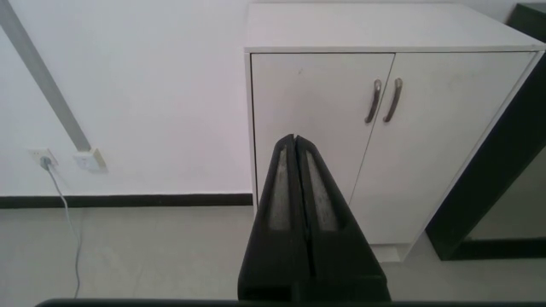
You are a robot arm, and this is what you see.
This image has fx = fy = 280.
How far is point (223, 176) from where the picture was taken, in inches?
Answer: 45.1in.
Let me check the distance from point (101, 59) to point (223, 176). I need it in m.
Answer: 0.575m.
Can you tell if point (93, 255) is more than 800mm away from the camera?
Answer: Yes.
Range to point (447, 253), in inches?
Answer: 41.4in.
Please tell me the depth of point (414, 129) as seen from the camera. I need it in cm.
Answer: 64.0cm.
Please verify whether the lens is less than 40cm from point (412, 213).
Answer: No.
